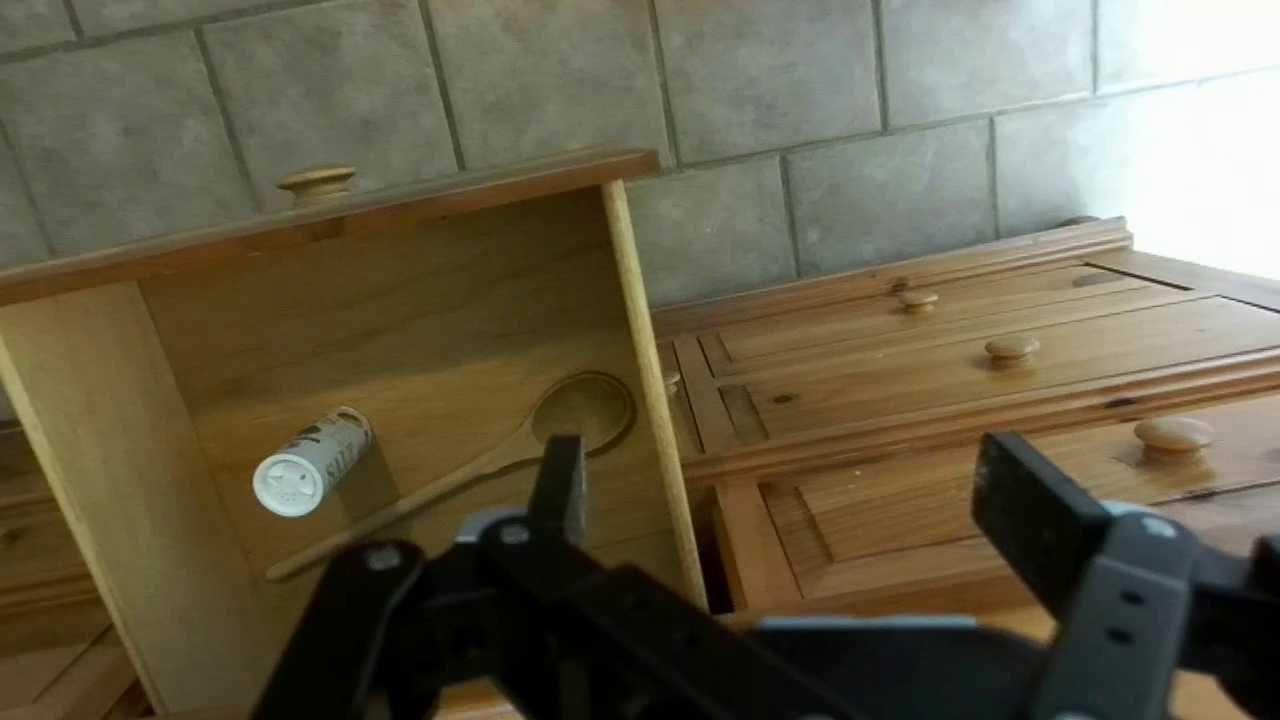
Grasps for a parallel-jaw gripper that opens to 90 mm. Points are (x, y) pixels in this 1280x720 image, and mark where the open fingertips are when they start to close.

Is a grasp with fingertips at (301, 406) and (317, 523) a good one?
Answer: Yes

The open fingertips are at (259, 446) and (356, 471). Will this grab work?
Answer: Yes

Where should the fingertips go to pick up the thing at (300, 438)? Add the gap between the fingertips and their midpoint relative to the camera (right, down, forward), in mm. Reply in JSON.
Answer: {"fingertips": [[267, 433], [345, 499]], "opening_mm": 60, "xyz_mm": [-203, 62, 442]}

